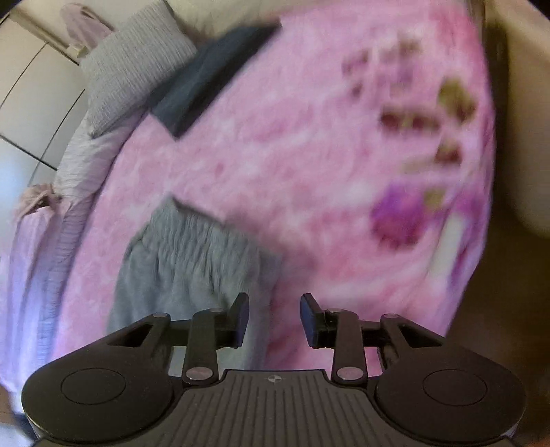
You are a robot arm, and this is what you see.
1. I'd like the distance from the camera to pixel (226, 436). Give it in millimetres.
Close to 38 mm.
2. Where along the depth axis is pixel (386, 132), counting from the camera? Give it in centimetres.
Roughly 21.2 cm from the viewpoint.
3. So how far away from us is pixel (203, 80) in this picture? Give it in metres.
Maybe 0.428 m.
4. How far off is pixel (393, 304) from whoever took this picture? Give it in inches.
Roughly 6.8 in from the viewpoint.
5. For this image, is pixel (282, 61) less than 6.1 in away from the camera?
No.
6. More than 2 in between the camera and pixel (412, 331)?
Yes.
